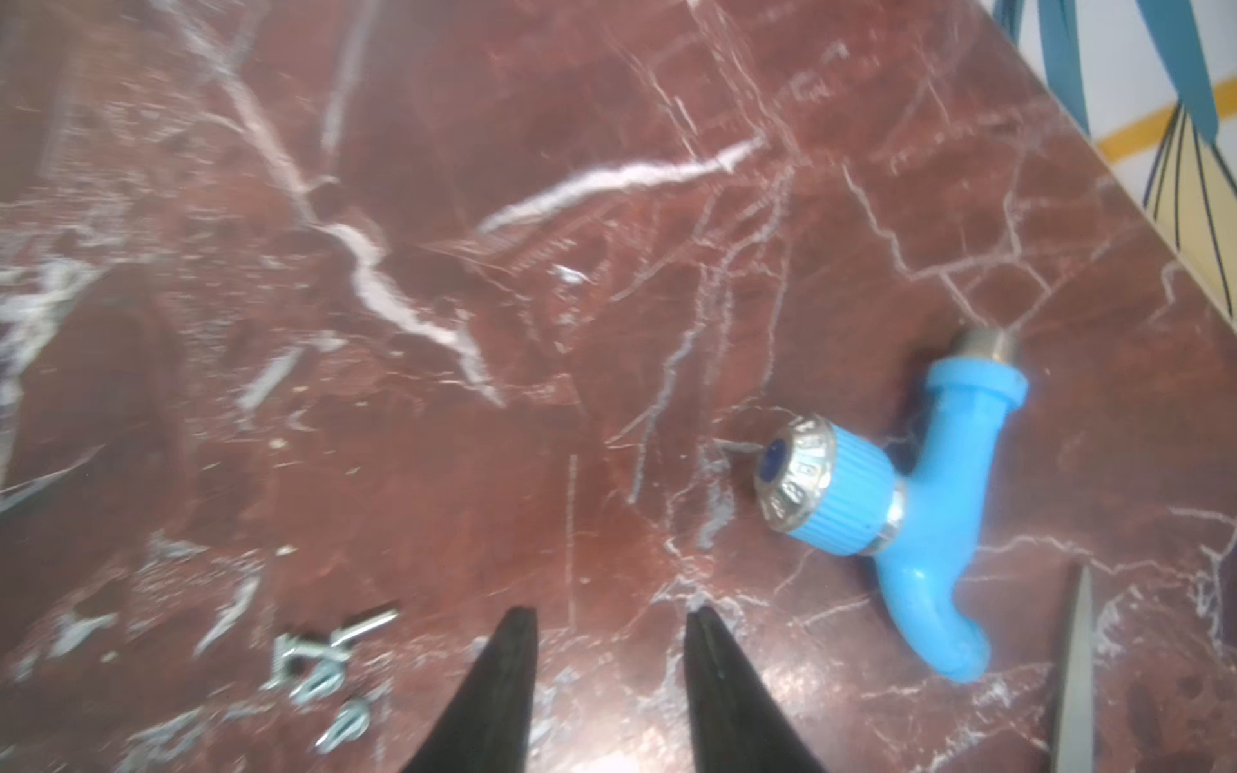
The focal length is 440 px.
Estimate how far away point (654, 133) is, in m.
0.199
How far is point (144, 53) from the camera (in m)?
0.220
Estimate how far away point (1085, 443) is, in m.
0.166
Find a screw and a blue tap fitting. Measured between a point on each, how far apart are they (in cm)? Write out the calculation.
Screw: pixel (358, 629), depth ≈ 16.2 cm
Blue tap fitting: pixel (835, 497), depth ≈ 13.1 cm
Difference across the image ≈ 17.0 cm
Depth difference = 16.2 − 13.1 = 3.1 cm
Straight-line distance = √(difference across the image² + depth difference²) = √(17.0² + 3.1²) = 17.3 cm
